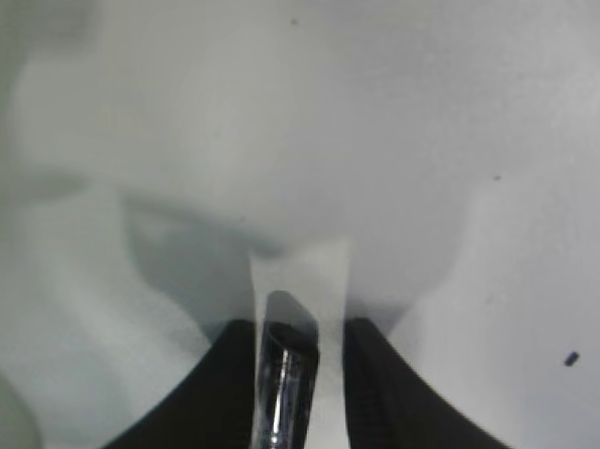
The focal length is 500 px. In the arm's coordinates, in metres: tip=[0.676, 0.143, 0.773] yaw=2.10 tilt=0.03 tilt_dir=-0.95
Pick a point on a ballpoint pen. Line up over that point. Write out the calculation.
Ballpoint pen: at (280, 405)
Spot straight below the gripper: (301, 356)
Offset right in the picture ≈ -0.005 m
Offset up in the picture ≈ -0.004 m
Picture right, in the arm's axes = (cos(yaw), sin(yaw)) = (cos(2.10), sin(2.10)) = (-0.505, 0.863)
Picture up, in the arm's axes = (-sin(yaw), cos(yaw)) = (-0.863, -0.505)
Move = offset right × picture right + offset up × picture up = -0.005 × (-0.505, 0.863) + (-0.004) × (-0.863, -0.505) = (0.006, -0.002) m
New position = tip + move = (0.676, 0.143) + (0.006, -0.002) = (0.682, 0.141) m
Length of the move = √(0.006² + (-0.002)²) = 0.006 m
Lined up before the move (within 0.02 m)? 0.006 < 0.02, so yes
